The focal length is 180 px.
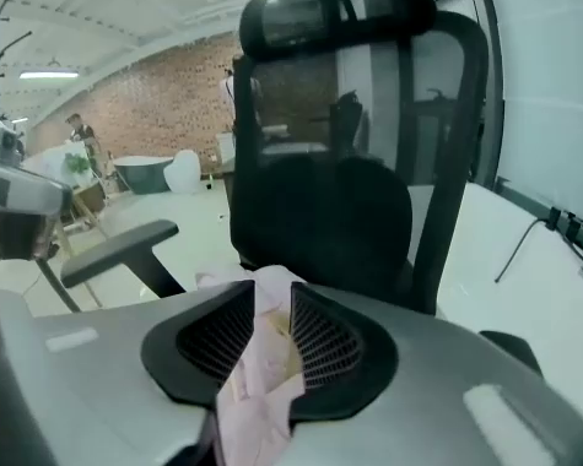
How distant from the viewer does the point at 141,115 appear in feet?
7.681

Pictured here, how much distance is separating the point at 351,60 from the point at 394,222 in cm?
27.6

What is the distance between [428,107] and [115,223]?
9.713 ft

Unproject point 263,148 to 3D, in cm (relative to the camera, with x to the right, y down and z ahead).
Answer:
(-5.9, -17.7, 36.2)

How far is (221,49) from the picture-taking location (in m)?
1.853

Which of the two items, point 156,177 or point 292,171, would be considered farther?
point 156,177

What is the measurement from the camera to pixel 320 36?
0.211 metres

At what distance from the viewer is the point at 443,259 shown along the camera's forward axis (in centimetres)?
25.1

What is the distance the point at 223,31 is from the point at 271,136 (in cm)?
320.5

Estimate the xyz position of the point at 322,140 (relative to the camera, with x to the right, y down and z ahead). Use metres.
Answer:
(0.056, -0.160, 0.297)

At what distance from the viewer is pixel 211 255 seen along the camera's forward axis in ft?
4.471

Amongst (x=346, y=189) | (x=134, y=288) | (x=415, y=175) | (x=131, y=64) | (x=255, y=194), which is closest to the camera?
(x=415, y=175)

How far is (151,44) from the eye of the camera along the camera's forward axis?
161.1 centimetres

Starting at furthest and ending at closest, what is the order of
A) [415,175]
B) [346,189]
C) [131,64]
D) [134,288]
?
1. [131,64]
2. [134,288]
3. [346,189]
4. [415,175]

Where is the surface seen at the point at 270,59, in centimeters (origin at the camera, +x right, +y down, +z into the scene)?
(-3.6, -35.2, 27.7)

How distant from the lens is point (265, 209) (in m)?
0.403

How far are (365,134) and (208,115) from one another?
315.7 cm

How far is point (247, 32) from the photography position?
9.03 inches

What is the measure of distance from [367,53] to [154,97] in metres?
3.799

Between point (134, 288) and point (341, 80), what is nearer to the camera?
point (341, 80)

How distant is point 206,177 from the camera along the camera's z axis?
305.4 centimetres

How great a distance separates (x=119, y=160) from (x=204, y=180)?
1786 millimetres

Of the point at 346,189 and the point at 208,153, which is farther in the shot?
the point at 208,153
